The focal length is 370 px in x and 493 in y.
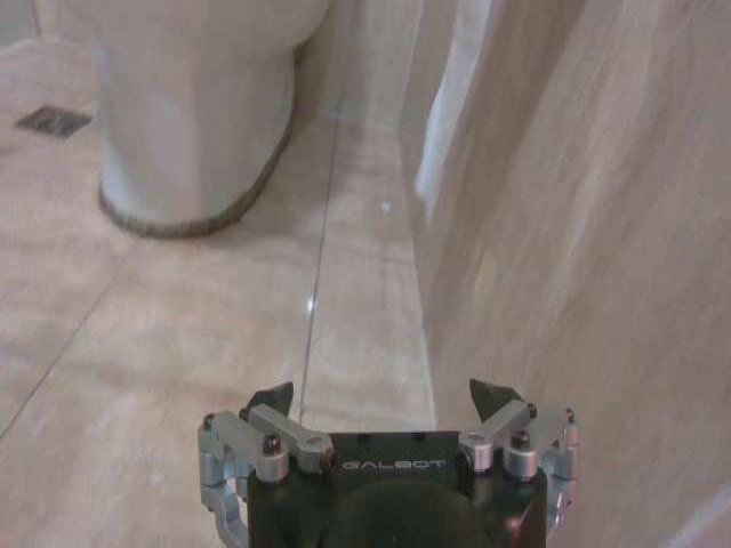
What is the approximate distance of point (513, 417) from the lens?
6.04 inches

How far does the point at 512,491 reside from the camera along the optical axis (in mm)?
131

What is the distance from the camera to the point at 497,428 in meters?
0.148

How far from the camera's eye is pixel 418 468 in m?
0.139

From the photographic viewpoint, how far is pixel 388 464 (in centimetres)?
14.1

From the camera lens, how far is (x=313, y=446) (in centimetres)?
13.9

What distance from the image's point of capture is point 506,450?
0.464 feet

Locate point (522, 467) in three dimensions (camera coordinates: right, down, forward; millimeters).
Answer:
(56, 51, 135)

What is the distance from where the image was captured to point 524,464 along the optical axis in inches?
5.30

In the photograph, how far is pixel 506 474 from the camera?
5.41 inches
